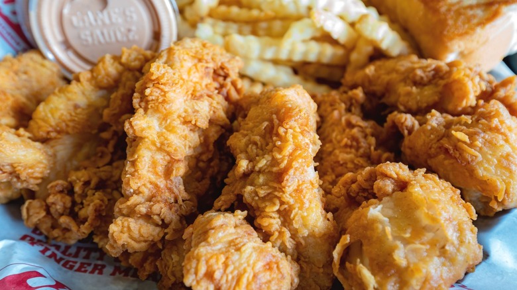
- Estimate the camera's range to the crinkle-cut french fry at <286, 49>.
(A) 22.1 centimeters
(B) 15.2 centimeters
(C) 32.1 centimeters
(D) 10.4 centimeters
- C
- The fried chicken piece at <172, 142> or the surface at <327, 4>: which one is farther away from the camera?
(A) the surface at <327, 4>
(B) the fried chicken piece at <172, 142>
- A
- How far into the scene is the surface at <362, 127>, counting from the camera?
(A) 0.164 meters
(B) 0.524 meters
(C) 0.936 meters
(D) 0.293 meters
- D
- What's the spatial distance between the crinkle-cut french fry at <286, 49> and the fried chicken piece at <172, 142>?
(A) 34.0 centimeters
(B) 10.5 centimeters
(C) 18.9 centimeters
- B
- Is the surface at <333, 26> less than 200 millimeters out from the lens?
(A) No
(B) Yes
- A
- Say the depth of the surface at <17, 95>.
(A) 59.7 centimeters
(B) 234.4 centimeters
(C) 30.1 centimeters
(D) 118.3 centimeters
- C
